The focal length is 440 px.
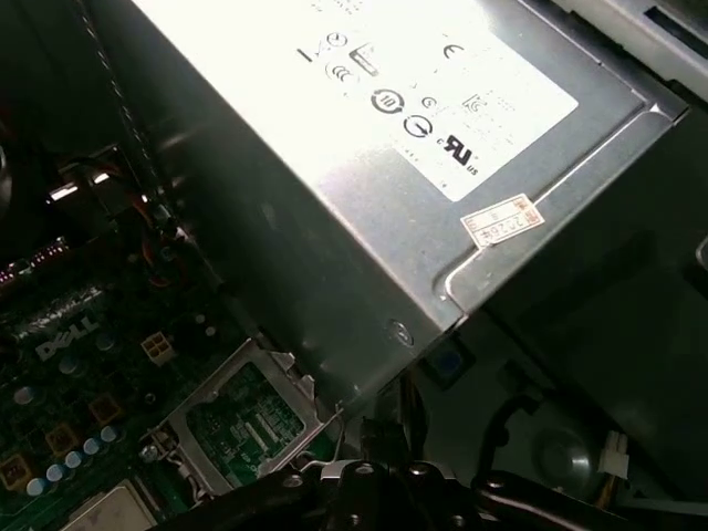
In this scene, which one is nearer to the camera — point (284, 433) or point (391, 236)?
point (391, 236)

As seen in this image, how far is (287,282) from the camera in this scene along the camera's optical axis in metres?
0.13

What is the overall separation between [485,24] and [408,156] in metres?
0.05

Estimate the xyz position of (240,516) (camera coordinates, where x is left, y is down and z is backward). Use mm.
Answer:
(23, 50, -89)

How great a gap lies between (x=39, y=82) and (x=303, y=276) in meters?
0.12

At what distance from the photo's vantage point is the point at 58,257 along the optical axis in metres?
0.20

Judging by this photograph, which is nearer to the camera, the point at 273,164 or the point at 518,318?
the point at 273,164

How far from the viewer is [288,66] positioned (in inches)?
3.46

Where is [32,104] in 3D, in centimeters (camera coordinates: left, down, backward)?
(11.4, -5.9, -15.3)

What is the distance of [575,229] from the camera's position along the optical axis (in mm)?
160

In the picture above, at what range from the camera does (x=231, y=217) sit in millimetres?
135

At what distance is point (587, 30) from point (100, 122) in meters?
0.17

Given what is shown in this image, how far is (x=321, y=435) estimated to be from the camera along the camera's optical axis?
7.52 inches

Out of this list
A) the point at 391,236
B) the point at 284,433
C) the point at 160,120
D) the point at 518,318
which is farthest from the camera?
the point at 518,318

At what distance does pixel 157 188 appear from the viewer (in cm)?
20.7

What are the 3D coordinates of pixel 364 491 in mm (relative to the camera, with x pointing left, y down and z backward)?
(-2, 49, -97)

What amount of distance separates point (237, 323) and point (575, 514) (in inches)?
6.34

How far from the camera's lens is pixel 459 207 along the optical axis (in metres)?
0.08

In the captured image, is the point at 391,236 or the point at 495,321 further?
the point at 495,321

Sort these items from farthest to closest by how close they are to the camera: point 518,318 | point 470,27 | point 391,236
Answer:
point 518,318 → point 470,27 → point 391,236

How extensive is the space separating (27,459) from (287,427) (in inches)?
3.96

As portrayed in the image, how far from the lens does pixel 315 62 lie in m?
0.09

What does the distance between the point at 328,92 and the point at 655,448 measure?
210mm
